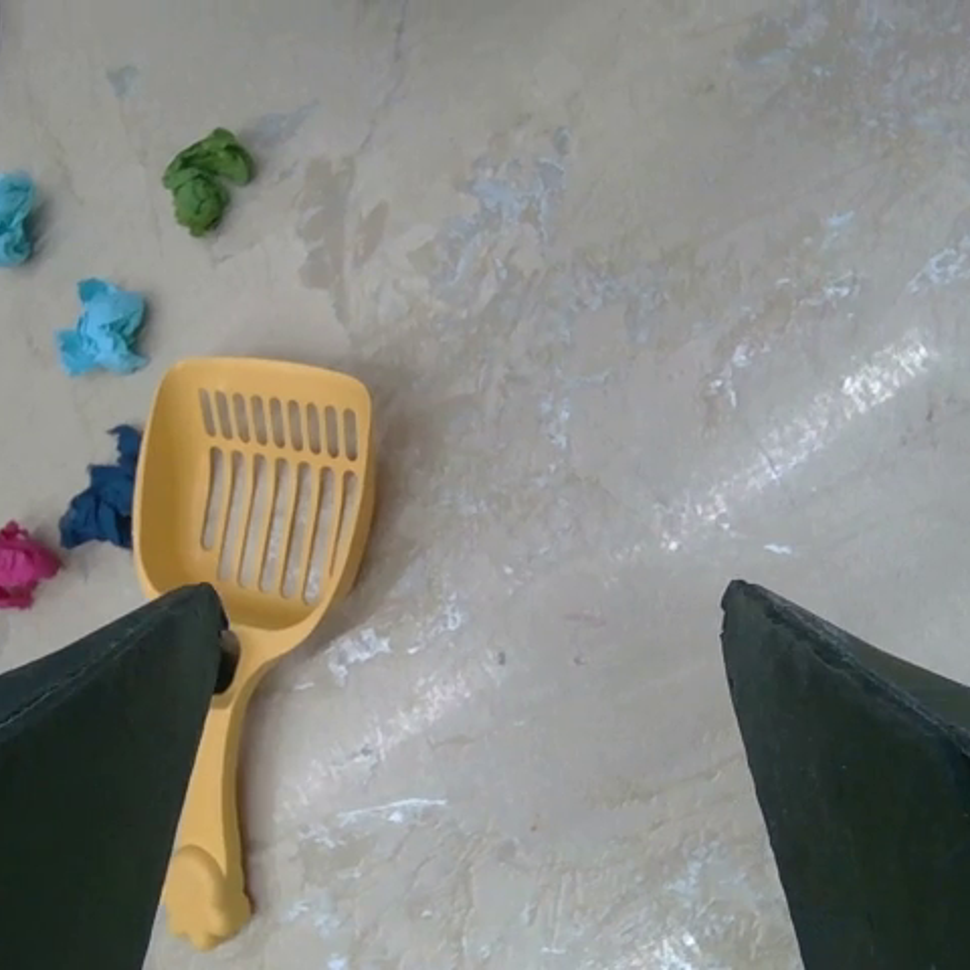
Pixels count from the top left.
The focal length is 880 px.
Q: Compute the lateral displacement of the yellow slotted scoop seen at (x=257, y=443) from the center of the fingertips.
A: Laterally, the yellow slotted scoop seen at (x=257, y=443) lies away from the gripper tips by 8.8 cm to the left.
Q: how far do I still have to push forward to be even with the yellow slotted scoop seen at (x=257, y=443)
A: The yellow slotted scoop seen at (x=257, y=443) lies ahead of the gripper tips, along the gripper axis, by 18.6 cm.
